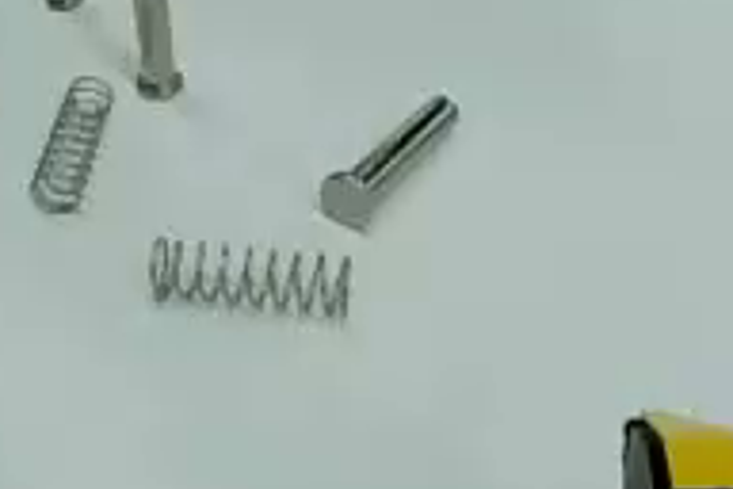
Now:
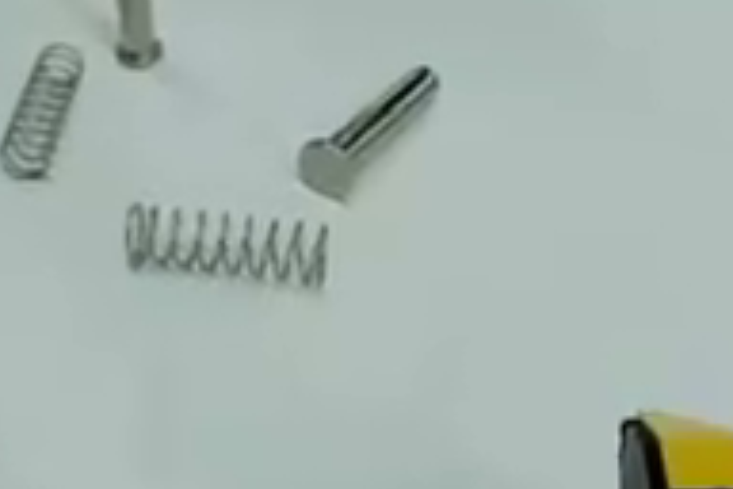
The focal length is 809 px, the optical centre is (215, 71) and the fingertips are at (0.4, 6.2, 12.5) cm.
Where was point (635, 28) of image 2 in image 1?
[647, 52]
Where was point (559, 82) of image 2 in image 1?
[572, 108]
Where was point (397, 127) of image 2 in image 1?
[417, 158]
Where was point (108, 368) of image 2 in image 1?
[132, 398]
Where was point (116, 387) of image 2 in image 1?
[139, 416]
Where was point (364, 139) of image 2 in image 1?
[385, 170]
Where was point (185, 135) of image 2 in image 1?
[206, 167]
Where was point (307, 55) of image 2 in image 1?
[321, 84]
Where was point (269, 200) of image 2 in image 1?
[291, 233]
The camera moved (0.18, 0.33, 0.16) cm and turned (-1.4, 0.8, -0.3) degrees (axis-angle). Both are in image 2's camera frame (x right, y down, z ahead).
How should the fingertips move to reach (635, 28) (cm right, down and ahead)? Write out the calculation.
Match in image 1: (647, 52)
Lens distortion: too large to triangulate
Depth by eye ≈ 28.7 cm
Right of the camera ≈ 16.5 cm
Down from the camera ≈ -1.7 cm
Offset = (right, down, depth) - fingertips = (16.5, -1.7, 28.7) - (0.4, 6.2, 12.5) = (16.1, -7.9, 16.2) cm
Between the fingers? no
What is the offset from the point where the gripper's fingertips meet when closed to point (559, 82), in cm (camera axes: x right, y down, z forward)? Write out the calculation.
Match in image 1: (572, 108)
Lens distortion: too large to triangulate
Depth by eye ≈ 26.2 cm
Right of the camera ≈ 11.9 cm
Down from the camera ≈ 0.4 cm
Offset = (right, down, depth) - fingertips = (11.9, 0.4, 26.2) - (0.4, 6.2, 12.5) = (11.5, -5.8, 13.7) cm
Between the fingers? no
